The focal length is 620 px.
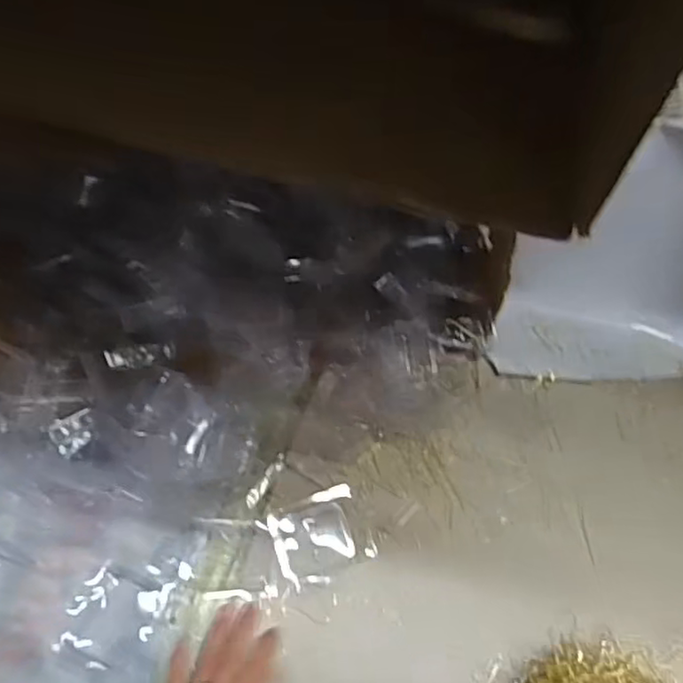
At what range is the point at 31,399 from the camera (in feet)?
1.946

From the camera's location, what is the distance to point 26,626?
53.6 cm

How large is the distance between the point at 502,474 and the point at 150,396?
36.5 centimetres

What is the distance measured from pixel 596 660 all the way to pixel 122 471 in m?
0.460

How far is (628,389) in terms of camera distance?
714 millimetres

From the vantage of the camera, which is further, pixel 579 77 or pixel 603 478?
pixel 603 478

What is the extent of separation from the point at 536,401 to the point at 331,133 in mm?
376

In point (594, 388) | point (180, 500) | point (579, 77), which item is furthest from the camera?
point (594, 388)

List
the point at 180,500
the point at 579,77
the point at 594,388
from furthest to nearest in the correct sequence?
the point at 594,388, the point at 180,500, the point at 579,77

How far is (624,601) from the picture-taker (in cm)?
59.7

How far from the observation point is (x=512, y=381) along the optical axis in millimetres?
726

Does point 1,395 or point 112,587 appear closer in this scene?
point 112,587

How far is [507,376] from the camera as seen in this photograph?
72.9 cm

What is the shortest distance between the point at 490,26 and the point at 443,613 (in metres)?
0.556

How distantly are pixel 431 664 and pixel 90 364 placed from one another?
1.399 feet

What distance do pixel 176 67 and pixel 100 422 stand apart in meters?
0.371

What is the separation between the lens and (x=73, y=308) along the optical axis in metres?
0.633

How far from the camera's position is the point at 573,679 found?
0.497 meters

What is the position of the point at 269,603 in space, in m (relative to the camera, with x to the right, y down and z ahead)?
(-0.066, 0.238, 0.566)

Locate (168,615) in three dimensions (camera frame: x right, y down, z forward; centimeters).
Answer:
(-15.4, 24.3, 55.5)

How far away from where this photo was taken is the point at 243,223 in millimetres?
670

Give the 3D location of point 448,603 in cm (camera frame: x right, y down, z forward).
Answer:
(9.9, 24.4, 58.0)

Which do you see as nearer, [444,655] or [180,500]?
[444,655]
